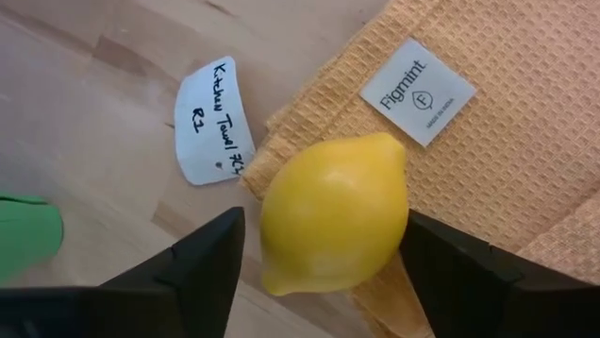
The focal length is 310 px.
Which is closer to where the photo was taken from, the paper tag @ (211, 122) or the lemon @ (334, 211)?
lemon
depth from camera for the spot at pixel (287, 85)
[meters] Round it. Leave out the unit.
0.13
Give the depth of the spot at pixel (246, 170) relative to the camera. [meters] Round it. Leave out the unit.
0.12
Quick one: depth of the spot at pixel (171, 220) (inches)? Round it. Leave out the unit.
5
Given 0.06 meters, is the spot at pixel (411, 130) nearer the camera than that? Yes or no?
no
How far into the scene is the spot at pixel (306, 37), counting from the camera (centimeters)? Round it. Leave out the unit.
12
